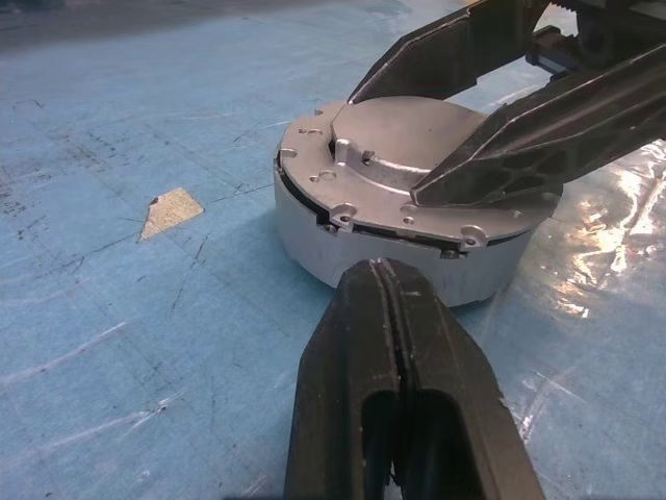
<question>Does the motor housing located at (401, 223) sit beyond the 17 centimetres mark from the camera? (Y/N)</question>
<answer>N</answer>
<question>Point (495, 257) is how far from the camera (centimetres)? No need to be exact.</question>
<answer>12</answer>
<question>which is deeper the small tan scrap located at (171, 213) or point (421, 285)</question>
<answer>small tan scrap located at (171, 213)</answer>
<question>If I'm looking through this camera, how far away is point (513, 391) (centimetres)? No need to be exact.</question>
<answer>11</answer>
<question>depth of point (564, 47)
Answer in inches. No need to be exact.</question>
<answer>6</answer>
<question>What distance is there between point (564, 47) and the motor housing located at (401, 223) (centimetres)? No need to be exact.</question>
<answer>9</answer>
